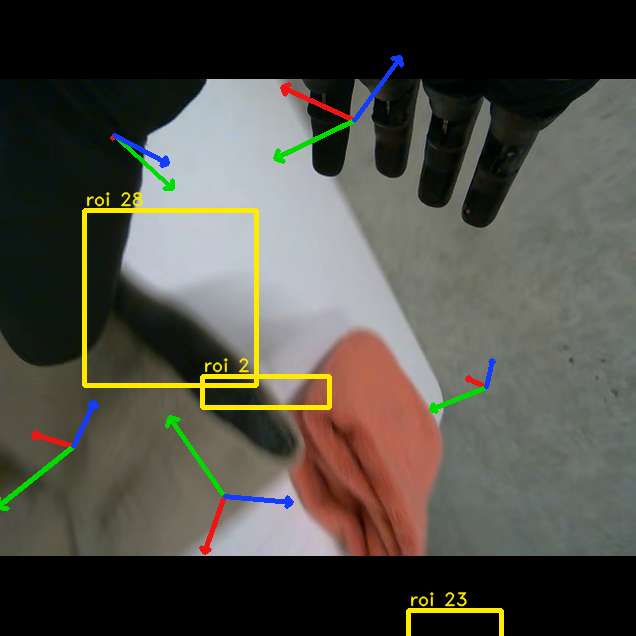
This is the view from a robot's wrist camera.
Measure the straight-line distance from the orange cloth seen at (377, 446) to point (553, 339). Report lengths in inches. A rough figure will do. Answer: Approx. 18 inches
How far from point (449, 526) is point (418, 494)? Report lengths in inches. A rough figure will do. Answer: Approx. 21 inches
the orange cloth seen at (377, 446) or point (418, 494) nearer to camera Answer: The orange cloth seen at (377, 446)
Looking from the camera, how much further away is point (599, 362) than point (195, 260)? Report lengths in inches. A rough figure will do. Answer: Approx. 10 inches
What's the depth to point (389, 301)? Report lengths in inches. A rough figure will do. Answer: Approx. 26 inches
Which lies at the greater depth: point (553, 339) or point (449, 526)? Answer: Point (449, 526)
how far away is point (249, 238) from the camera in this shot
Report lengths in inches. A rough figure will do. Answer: Approx. 16 inches
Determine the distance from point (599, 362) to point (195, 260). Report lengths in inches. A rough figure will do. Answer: Approx. 24 inches
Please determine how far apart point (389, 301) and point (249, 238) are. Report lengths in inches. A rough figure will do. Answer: Approx. 13 inches
